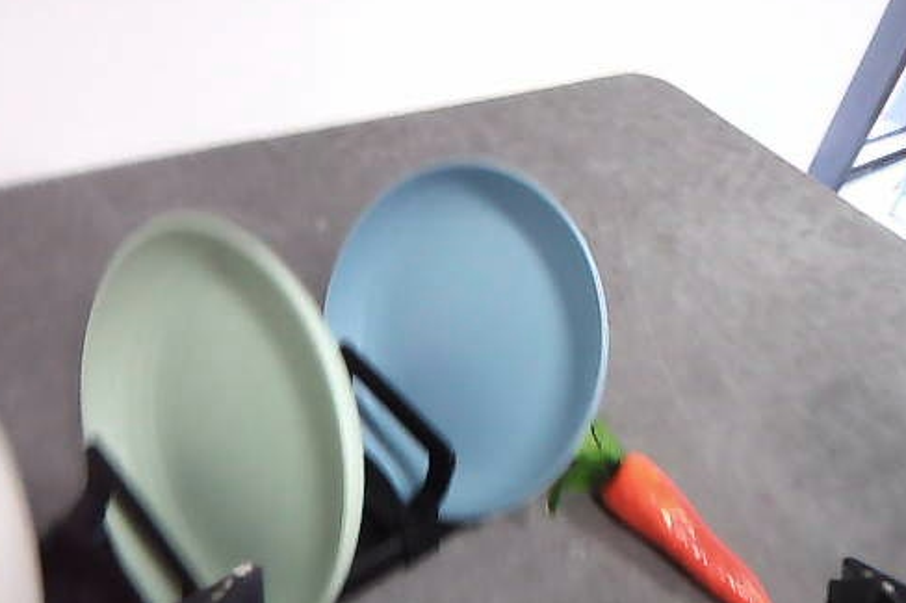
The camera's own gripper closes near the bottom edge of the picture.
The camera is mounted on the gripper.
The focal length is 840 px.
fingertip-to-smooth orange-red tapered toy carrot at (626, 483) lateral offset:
Right: 4.7 centimeters
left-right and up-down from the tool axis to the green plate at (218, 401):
Left: 16.4 centimeters, then down: 6.5 centimeters
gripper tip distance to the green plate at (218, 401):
32.8 centimeters
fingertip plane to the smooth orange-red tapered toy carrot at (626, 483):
36.9 centimeters
